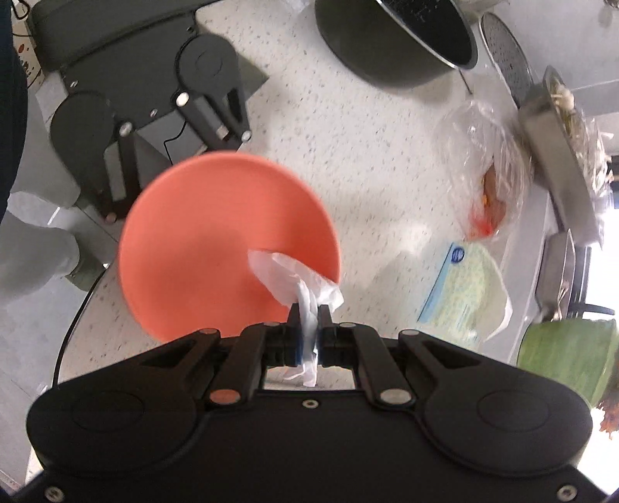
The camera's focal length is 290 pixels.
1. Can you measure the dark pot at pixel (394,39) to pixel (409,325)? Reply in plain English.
Straight-line distance, the dark pot at pixel (394,39) to pixel (409,325): 32.5 cm.
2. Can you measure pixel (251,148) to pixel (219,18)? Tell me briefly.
Straight-line distance, pixel (251,148) to pixel (219,18): 16.7 cm.
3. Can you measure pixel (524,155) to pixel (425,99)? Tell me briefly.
Straight-line distance, pixel (524,155) to pixel (425,99): 20.0 cm.
